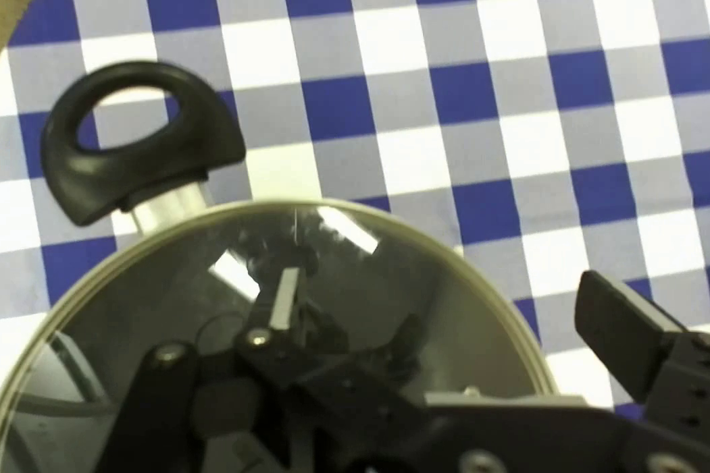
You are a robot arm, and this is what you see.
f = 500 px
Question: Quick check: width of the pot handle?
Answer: Around 5.8 cm across.

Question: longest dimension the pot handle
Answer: Around 8.2 cm, longest side.

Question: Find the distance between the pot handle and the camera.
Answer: About 21.3 cm.

